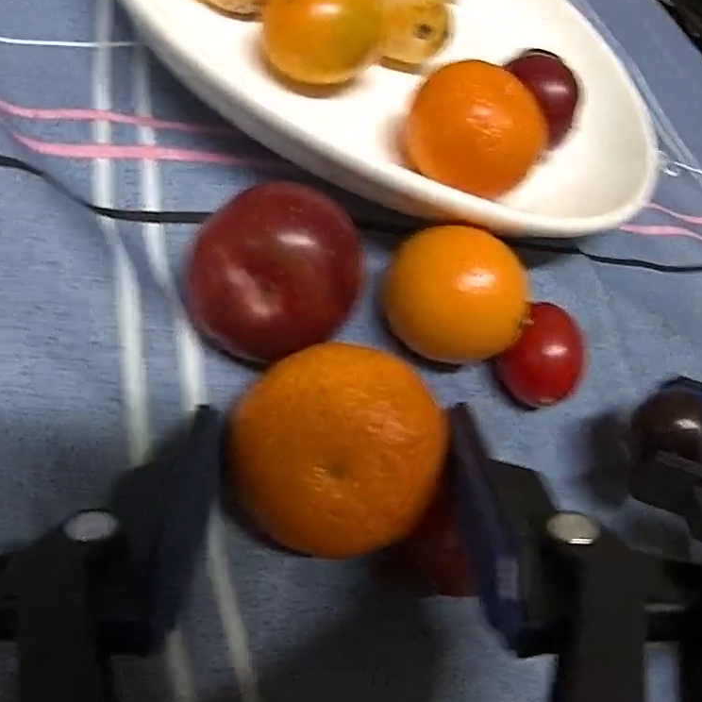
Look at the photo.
Q: Is the orange fruit seen at column 338, row 435 more than 3 cm in width? (Y/N)
A: Y
Q: Say how far the dark red fruit seen at column 275, row 264 is from the orange fruit seen at column 338, row 435.
A: approximately 3.7 cm
